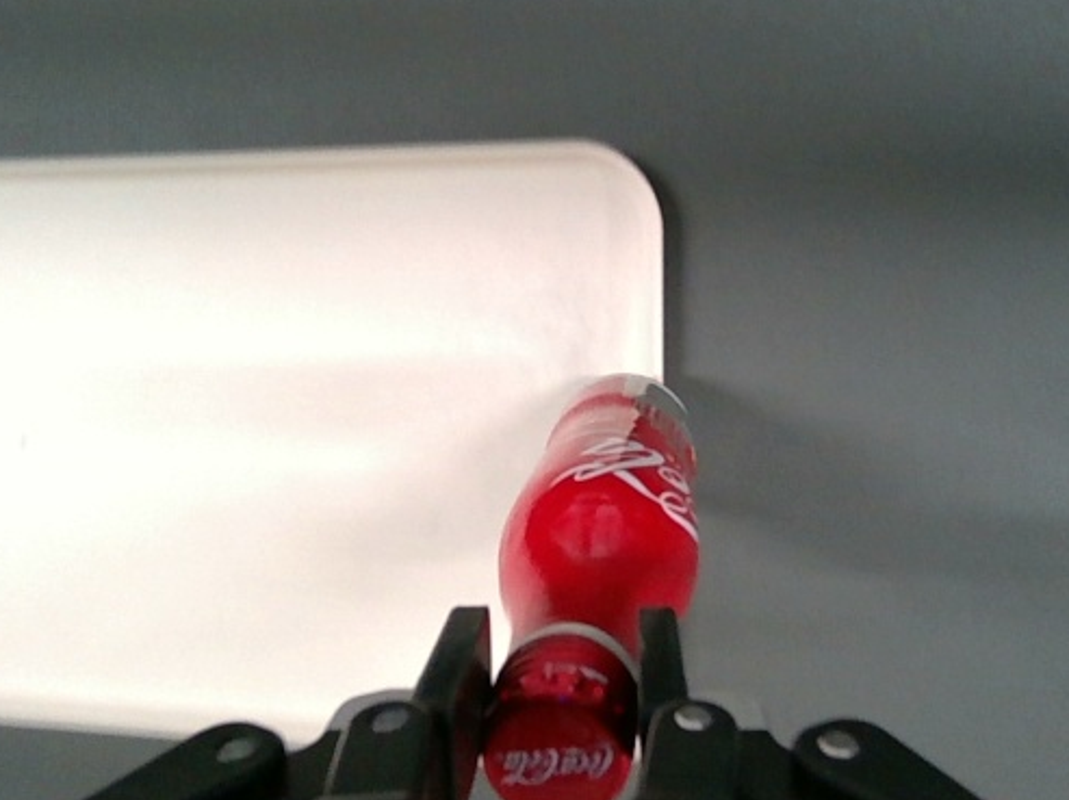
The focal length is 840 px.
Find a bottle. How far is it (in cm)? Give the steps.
Position in the image: (606, 517)
Edges: (500, 591), (688, 604)
Size in the image = sqrt((688 - 500)^2 + (604 - 591)^2) = 188 px
Actual size: about 4.2 cm
Distance from the camera = focal length * actual size / size in the image = 840 * 4.2 / 188 = 18.8 cm
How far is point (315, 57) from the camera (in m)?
0.351
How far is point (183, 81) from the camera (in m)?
0.360
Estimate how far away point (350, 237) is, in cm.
35.9
